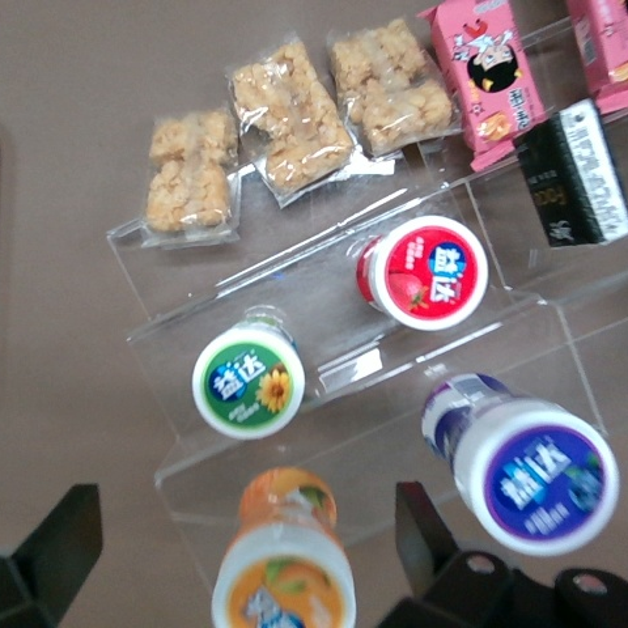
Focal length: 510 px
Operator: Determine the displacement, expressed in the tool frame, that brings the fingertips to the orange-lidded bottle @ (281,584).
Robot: 0.9 cm right, 5.2 cm down, 2.8 cm forward
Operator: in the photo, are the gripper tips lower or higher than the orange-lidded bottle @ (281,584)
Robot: Higher
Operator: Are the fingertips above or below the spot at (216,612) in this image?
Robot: Above
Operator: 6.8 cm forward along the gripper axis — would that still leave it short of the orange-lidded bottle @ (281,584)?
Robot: No
